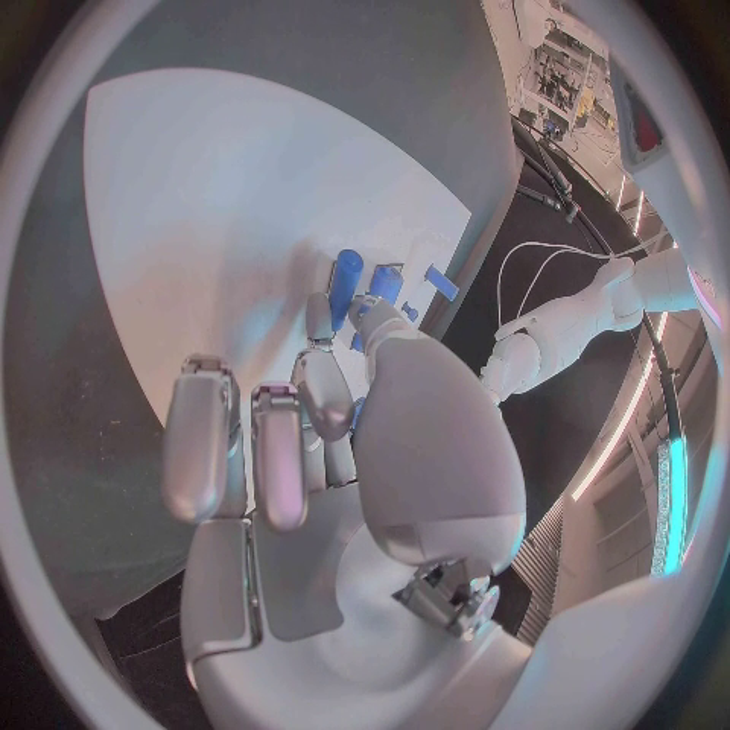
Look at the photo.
Q: How far is the spot at (498, 180) from me, looking through this camera?
A: From the look of it, the spot at (498, 180) is 0.283 metres from the camera.
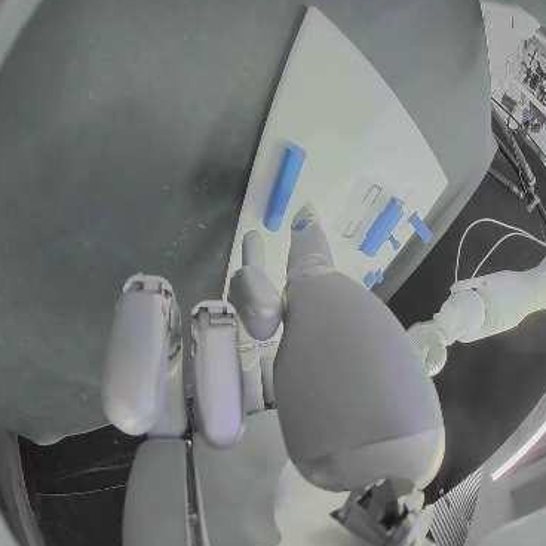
Q: How far is the spot at (362, 275) from me, looking through this camera?
A: From the look of it, the spot at (362, 275) is 0.340 metres from the camera.
